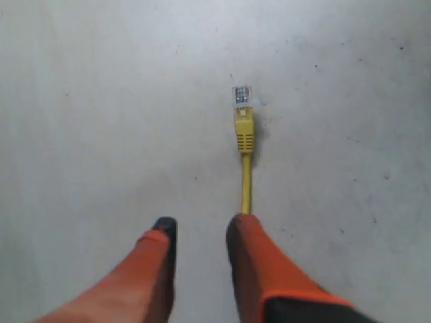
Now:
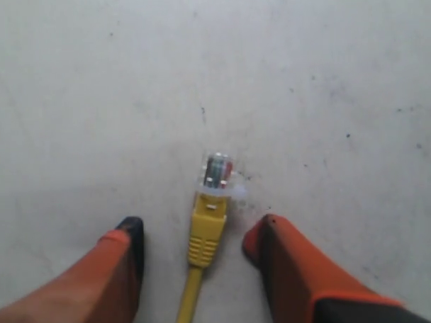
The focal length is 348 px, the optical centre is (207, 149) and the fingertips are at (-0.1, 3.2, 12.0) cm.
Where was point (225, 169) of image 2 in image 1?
[245, 91]
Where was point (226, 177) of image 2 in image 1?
[247, 95]
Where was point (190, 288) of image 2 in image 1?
[245, 170]
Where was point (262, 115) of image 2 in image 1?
[264, 68]
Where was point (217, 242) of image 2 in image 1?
[252, 135]
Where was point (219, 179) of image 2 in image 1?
[243, 97]
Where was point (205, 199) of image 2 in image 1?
[239, 110]
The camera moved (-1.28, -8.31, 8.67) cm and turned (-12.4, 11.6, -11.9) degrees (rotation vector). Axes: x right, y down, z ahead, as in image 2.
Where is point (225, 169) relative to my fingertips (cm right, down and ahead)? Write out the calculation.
In image 1: (245, 91)
Lens distortion: small
Corrected for the turn = (245, 91) rotated by (12.4, -11.6, 11.9) degrees = (195, 13)
Shift in y = 13 − 169 = -156 px
Pixels from centre = 13 − 149 = -136 px
Depth = (focal length × move down − pixels from centre × move ahead) ÷ shift = (348 × (-8.31) − (-136) × 8.67) ÷ (-156) = (-2891.88 − (-1179.12)) ÷ (-156) = -1712.76 ÷ (-156) = 11.0 cm
Right of the camera = (x − centre x) × depth ÷ focal length = (225 − 207) × 11.0 ÷ 348 = 0.6 cm
Down from the camera = (y − centre y) × depth ÷ focal length = (169 − 149) × 11.0 ÷ 348 = 0.6 cm
Offset = (right, down, depth) − fingertips = (0.6, 0.6, 11.0) − (-0.1, 3.2, 12.0) = (0.7, -2.6, -1.0) cm
Is that point where the fingertips would close? no
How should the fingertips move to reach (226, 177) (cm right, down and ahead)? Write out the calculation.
In image 1: (247, 95)
Lens distortion: small
Corrected for the turn = (247, 95) rotated by (12.4, -11.6, 11.9) degrees = (196, 17)
Shift in y = 17 − 177 = -160 px
Pixels from centre = 17 − 149 = -132 px
Depth = (focal length × move down − pixels from centre × move ahead) ÷ shift = (348 × (-8.31) − (-132) × 8.67) ÷ (-160) = (-2891.88 − (-1144.44)) ÷ (-160) = -1747.44 ÷ (-160) = 10.9 cm
Right of the camera = (x − centre x) × depth ÷ focal length = (226 − 207) × 10.9 ÷ 348 = 0.6 cm
Down from the camera = (y − centre y) × depth ÷ focal length = (177 − 149) × 10.9 ÷ 348 = 0.9 cm
Offset = (right, down, depth) − fingertips = (0.6, 0.9, 10.9) − (-0.1, 3.2, 12.0) = (0.7, -2.3, -1.1) cm
Is that point where the fingertips would close? no
